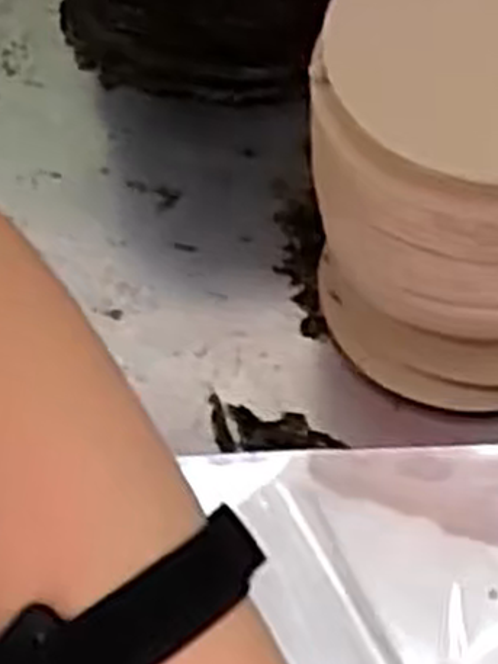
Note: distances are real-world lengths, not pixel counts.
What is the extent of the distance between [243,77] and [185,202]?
3.05 inches

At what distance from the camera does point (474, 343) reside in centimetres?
50.1

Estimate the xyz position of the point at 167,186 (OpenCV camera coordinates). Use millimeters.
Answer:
(-42, -74, 582)

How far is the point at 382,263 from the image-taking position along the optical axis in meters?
0.451

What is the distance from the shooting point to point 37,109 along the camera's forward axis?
2.061 feet

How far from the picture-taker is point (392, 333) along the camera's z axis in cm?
51.1

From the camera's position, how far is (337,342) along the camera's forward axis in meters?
0.524

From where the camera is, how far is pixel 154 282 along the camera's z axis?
0.554 m

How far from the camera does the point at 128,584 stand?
30.1cm

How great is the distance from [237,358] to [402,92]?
14.6 cm

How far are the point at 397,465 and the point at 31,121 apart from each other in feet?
0.943

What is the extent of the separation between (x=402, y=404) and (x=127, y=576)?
0.764ft

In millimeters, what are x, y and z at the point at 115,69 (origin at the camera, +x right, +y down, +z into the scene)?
(-74, -145, 622)

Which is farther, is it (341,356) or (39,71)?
(39,71)

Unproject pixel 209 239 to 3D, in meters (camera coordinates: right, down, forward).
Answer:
(-0.019, -0.046, 0.565)

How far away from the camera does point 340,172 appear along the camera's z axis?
41.9 cm

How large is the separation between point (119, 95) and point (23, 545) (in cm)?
37.5

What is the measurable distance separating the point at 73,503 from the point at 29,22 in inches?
17.09

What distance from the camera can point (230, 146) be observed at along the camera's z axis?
23.27 inches
